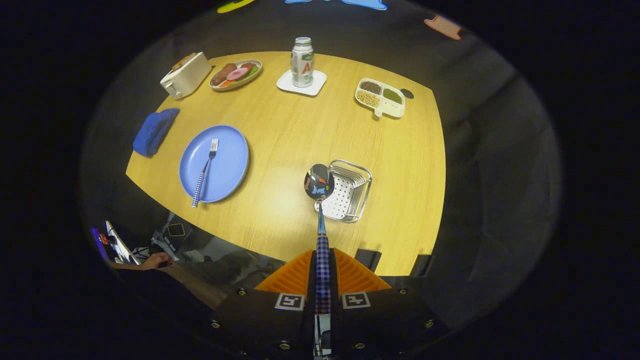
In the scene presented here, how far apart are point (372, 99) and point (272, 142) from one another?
0.33m

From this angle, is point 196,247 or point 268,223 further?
point 196,247

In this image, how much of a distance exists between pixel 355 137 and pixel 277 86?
1.046ft

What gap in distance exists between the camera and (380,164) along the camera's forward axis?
382 millimetres

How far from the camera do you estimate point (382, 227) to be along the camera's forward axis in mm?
350

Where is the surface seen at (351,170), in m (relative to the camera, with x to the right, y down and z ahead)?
(0.057, -0.038, 0.332)

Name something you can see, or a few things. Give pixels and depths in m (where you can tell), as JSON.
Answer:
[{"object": "cream toaster", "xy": [185, 75]}, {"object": "white square coaster", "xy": [318, 81], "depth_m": 0.419}, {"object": "folded blue cloth", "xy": [154, 131]}, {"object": "can", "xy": [302, 62]}, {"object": "wooden table", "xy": [300, 130], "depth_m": 0.381}]

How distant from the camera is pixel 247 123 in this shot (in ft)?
1.24

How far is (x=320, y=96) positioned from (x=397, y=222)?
1.461 ft

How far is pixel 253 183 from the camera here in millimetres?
343

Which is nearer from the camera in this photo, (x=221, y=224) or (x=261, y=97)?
(x=221, y=224)

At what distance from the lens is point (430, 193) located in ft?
1.24

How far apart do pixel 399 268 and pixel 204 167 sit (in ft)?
1.87

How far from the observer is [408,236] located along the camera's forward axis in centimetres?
34.9

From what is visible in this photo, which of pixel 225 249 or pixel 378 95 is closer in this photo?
pixel 378 95

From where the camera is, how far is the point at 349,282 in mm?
85

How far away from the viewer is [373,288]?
0.08m

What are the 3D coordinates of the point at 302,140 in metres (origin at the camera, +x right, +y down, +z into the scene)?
(-0.049, -0.127, 0.376)
